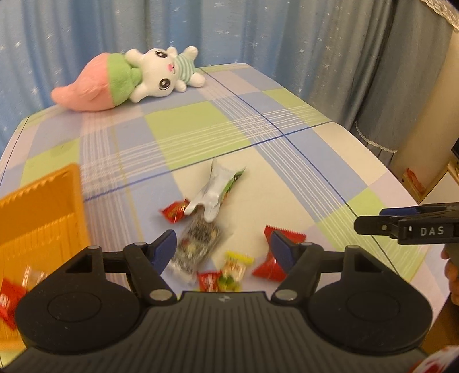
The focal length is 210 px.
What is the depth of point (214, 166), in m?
0.312
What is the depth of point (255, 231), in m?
0.265
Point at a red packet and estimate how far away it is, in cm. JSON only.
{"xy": [174, 213], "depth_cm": 25.3}
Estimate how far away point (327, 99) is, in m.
1.156
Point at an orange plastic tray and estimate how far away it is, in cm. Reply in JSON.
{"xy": [43, 231], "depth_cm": 22.8}
